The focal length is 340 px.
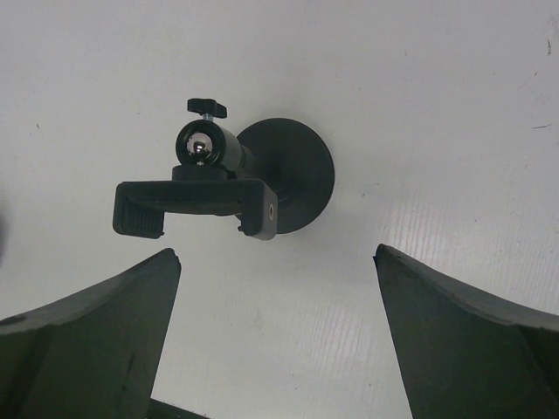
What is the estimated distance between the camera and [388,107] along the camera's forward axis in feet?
1.04

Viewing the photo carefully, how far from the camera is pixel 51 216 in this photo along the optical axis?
1.299ft

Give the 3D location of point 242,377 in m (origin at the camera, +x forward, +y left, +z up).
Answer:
(0.348, 0.039, -0.168)

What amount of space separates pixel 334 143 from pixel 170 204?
0.680 feet

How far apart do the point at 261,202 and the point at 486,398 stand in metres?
0.10

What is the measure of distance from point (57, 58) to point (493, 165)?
18.92 inches

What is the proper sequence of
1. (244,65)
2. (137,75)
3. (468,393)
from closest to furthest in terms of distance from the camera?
(468,393), (244,65), (137,75)

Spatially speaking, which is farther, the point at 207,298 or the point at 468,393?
the point at 207,298

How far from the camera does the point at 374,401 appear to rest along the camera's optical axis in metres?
0.32

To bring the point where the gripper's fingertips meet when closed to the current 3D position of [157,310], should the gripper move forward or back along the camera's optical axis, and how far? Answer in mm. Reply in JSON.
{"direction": "back", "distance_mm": 27}

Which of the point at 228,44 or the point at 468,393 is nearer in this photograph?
the point at 468,393

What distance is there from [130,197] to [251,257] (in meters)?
0.20

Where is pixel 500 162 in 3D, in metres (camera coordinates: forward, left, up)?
(0.298, -0.194, 0.045)

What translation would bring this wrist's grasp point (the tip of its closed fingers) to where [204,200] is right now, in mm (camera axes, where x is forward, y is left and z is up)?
(4, 33, 24)

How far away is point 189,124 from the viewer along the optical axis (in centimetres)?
17.2

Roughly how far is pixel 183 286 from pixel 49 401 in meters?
0.30

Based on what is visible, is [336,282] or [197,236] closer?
[336,282]

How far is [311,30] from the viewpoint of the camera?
0.33 m

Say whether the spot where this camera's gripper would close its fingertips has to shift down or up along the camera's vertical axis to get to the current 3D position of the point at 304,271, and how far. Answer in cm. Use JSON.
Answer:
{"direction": "down", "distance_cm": 3.8}

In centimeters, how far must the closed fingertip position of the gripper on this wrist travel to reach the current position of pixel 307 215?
18.0

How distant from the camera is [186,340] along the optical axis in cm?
36.1

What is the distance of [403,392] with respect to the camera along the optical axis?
0.32m

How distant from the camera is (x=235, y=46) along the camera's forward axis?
34.8cm

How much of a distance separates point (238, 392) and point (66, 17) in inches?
18.20

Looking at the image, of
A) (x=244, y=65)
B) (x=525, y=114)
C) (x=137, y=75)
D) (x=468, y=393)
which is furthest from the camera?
(x=137, y=75)

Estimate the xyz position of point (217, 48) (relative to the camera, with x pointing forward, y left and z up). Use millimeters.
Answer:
(353, 66, 173)

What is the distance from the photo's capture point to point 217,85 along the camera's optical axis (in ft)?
1.16
